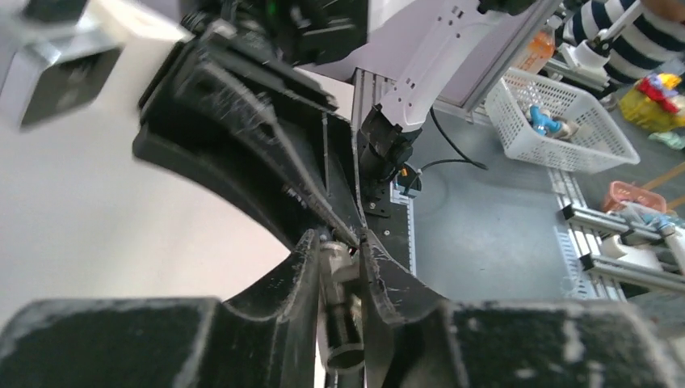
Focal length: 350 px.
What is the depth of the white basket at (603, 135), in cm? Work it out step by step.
Physical size: about 36.9 cm
Edge pixels: (485, 105), (634, 150)
Size in pixels = sqrt((634 - 485)^2 + (150 - 105)^2) = 156 px
Depth = focal length * physical size / size in pixels = 350 * 36.9 / 156 = 82.8 cm
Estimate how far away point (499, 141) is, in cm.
85.0
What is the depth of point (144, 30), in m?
0.157
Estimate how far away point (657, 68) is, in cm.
128.0
